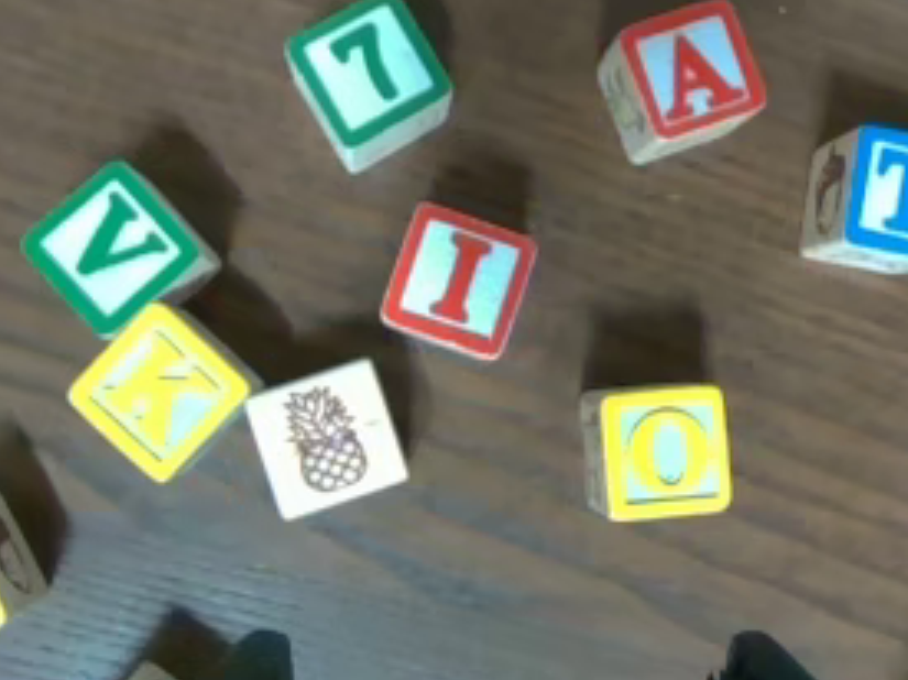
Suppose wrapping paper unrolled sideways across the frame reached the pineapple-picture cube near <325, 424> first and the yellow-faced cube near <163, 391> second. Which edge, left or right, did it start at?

Right

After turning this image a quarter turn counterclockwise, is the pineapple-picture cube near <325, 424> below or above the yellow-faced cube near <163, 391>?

Above

